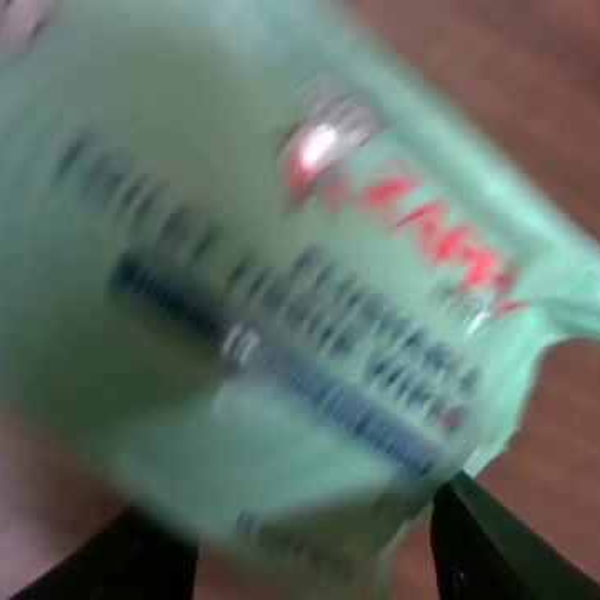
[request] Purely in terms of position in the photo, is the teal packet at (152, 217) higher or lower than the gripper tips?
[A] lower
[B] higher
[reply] B
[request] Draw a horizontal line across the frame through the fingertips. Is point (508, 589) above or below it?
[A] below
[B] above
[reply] A
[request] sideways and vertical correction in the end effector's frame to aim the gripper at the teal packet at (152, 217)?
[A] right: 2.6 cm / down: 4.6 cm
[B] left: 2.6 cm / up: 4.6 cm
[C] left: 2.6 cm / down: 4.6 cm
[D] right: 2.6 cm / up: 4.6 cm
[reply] B
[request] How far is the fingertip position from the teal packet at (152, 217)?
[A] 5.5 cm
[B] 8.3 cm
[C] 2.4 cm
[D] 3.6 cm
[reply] A
